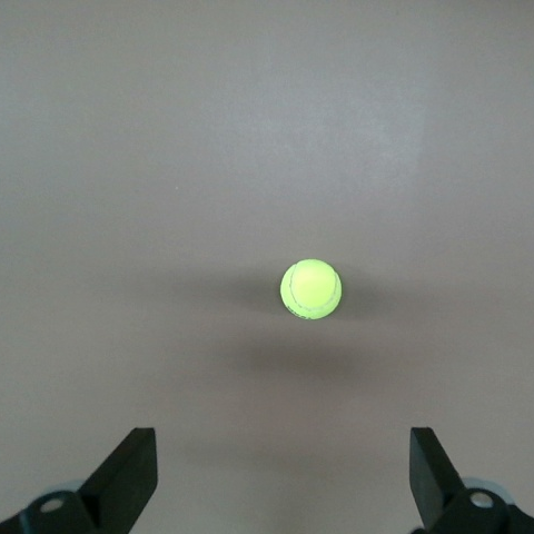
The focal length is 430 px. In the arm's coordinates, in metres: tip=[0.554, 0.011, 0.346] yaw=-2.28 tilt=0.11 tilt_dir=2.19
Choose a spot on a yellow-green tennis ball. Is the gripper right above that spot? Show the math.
Yellow-green tennis ball: at (312, 289)
Where the gripper would land: (309, 275)
Offset right in the image ≈ 0.002 m
Offset up in the image ≈ -0.015 m
Image right, in the arm's axes = (cos(yaw), sin(yaw)) = (cos(-2.28), sin(-2.28)) = (-0.651, -0.759)
Image up, in the arm's axes = (-sin(yaw), cos(yaw)) = (0.759, -0.651)
Move = offset right × image right + offset up × image up = 0.002 × (-0.651, -0.759) + (-0.015) × (0.759, -0.651) = (-0.013, 0.008) m
New position = tip + move = (0.554, 0.011) + (-0.013, 0.008) = (0.541, 0.019) m
Length of the move = √((-0.013)² + 0.008²) = 0.015 m
Lined up (within 0.02 m)? 0.015 < 0.02, so yes
